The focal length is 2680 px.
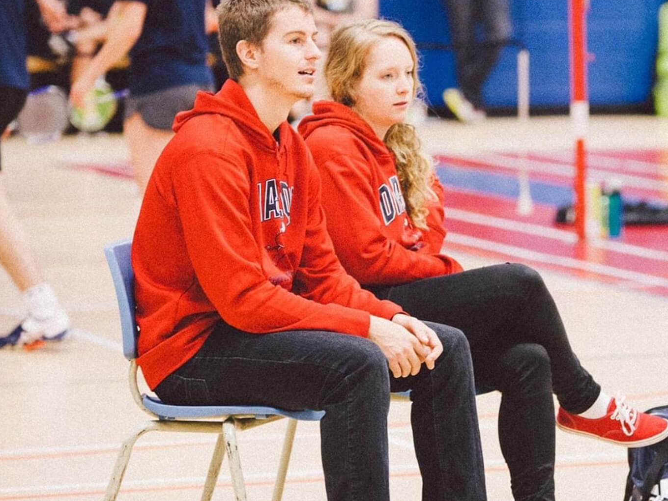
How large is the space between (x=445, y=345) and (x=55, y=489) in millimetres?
1993

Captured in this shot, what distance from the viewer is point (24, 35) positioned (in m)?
11.0

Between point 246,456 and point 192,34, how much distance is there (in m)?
4.20

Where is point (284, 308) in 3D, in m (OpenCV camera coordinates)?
(-0.11, 0.12, 5.72)

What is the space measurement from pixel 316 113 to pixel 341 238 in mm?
491

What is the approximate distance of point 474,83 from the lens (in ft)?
97.4

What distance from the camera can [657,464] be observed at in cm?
667

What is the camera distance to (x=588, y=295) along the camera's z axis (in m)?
12.5

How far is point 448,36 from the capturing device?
3049cm

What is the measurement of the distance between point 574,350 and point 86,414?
2315mm

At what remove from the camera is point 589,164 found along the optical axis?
2175 cm

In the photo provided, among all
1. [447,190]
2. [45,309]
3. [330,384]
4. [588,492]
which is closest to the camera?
[330,384]

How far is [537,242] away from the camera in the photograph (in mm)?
15320

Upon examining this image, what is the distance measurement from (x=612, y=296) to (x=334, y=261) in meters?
6.39

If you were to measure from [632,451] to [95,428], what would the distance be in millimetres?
2452

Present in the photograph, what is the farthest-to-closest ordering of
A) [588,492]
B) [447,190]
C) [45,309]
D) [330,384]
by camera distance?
1. [447,190]
2. [45,309]
3. [588,492]
4. [330,384]

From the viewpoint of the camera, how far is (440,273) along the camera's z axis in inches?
270

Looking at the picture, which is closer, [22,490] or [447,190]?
[22,490]

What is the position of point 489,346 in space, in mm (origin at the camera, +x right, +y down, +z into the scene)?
(376, 231, 6474)

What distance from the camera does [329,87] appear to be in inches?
276

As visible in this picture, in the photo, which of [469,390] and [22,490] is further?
[22,490]

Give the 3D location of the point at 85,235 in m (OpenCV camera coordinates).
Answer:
(-1.53, -0.09, 16.45)
